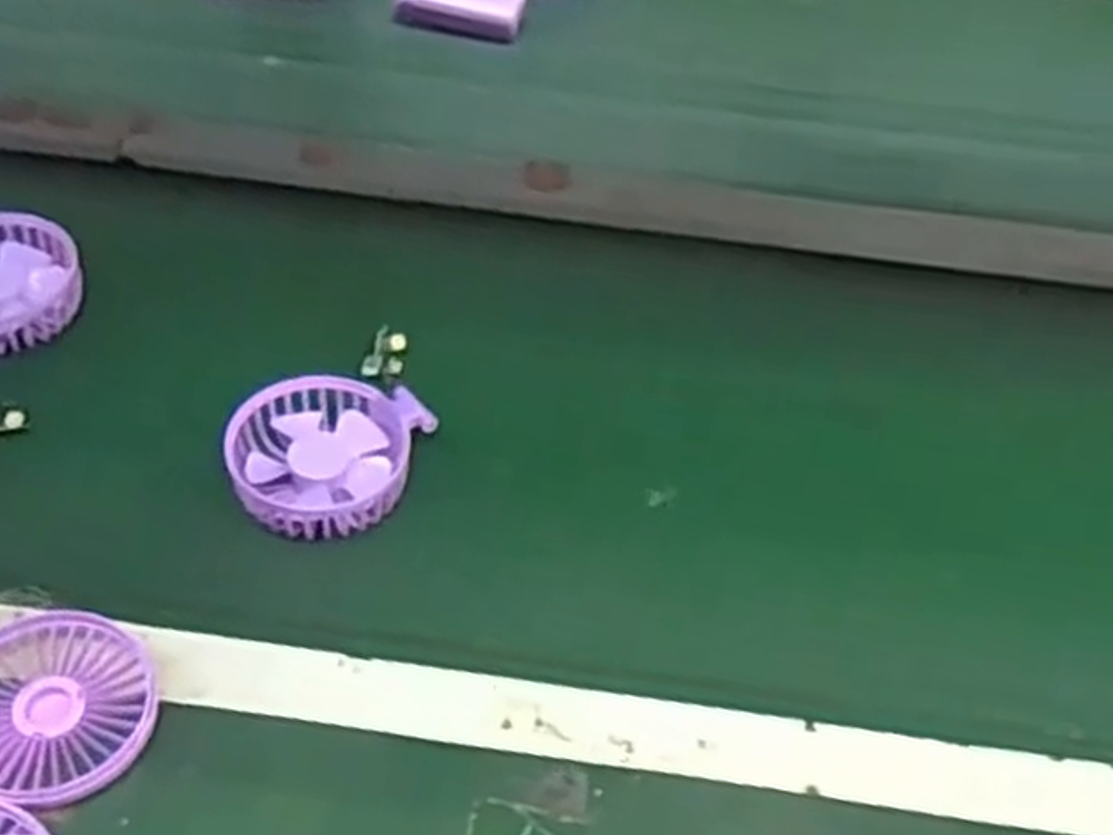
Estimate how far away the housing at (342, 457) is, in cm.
62.4
